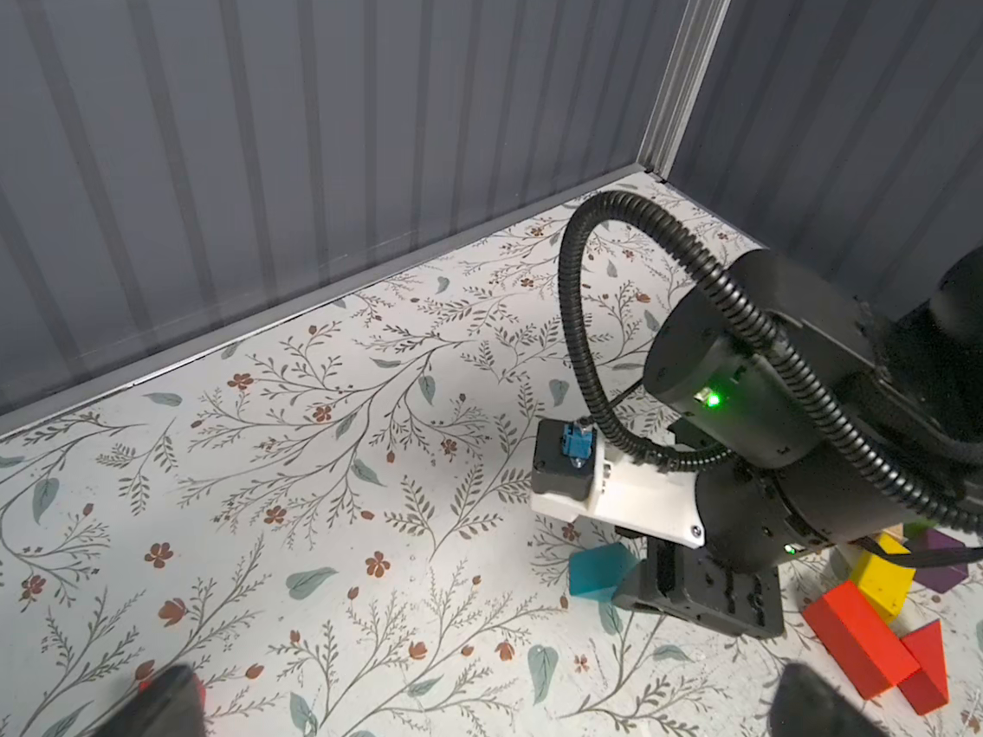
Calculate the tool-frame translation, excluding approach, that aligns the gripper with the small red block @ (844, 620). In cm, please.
24.1 to the right, then 23.1 down
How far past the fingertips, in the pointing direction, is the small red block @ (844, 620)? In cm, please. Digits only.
21.1
